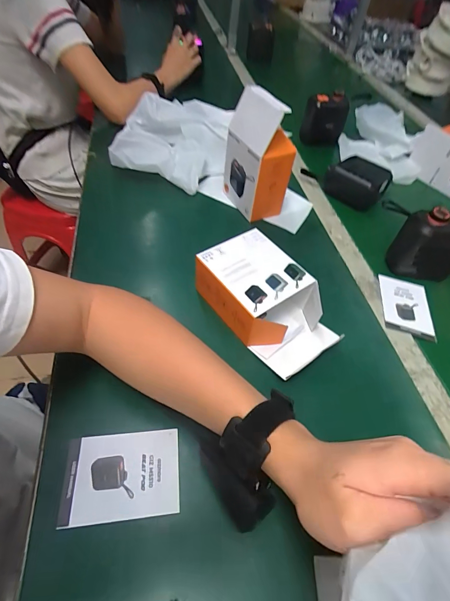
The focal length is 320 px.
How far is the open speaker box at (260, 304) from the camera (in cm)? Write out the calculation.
Edge pixels: (218, 244), (319, 356)
Actual size ~ 18.5 cm
Size in pixels = sqrt((319 - 218)**2 + (356 - 244)**2) = 151 px
Distance = focal length * actual size / size in pixels = 320 * 18.5 / 151 = 39.2 cm
